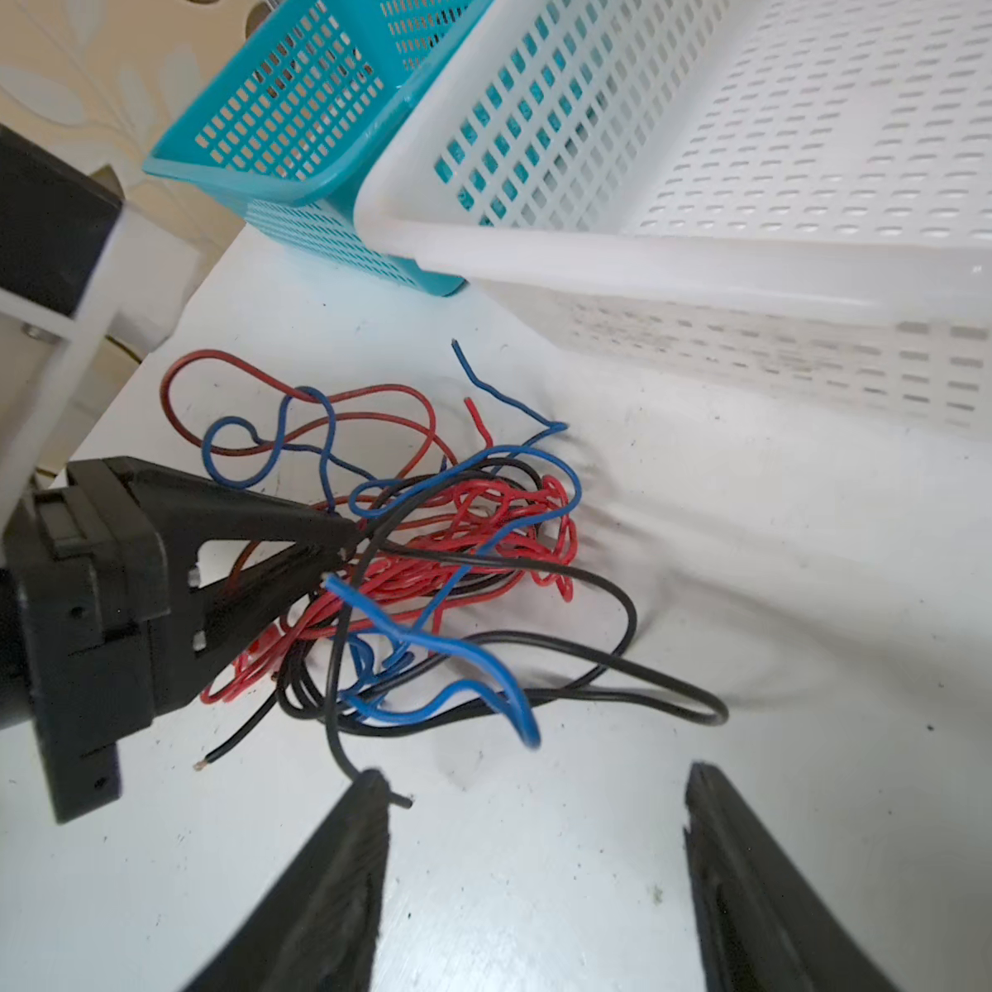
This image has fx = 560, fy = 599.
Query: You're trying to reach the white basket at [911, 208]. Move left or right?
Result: right
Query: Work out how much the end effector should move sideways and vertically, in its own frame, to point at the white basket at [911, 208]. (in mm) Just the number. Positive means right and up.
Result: 152, 79
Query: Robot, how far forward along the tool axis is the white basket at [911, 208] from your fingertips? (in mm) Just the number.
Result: 180
